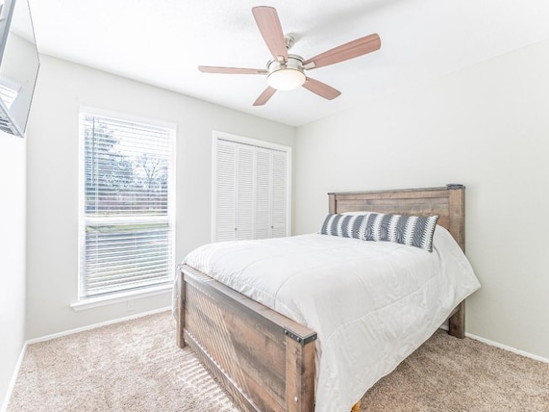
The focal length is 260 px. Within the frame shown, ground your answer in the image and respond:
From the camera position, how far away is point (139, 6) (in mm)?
1767

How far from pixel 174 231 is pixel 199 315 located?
140cm

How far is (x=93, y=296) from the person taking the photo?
2.57 meters

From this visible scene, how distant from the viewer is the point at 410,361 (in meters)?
2.09

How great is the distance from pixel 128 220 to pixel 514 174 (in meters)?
3.75

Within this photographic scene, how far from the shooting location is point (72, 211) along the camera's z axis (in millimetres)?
2433

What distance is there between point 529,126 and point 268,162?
115 inches

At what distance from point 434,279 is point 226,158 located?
2750mm

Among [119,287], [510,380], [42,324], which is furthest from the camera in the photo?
[119,287]

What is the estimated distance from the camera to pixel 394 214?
3059 mm

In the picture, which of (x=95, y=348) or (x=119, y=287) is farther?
(x=119, y=287)

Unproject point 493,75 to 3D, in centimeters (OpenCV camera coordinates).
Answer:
(202, -120, 248)

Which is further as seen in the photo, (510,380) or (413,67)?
(413,67)

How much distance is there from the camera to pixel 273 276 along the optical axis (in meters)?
1.45

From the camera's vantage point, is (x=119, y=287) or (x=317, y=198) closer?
(x=119, y=287)

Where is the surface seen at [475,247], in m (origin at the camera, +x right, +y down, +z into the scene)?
(1.92, 0.40, 2.57)

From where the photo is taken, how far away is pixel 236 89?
304 cm

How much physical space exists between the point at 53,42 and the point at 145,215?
1.73 metres

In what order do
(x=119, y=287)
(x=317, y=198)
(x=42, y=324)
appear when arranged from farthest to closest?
(x=317, y=198), (x=119, y=287), (x=42, y=324)

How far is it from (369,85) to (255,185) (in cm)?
199

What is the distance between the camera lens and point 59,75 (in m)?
2.37

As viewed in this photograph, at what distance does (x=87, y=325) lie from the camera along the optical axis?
2.49 metres

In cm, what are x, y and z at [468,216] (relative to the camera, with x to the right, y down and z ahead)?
(189, 10, 261)
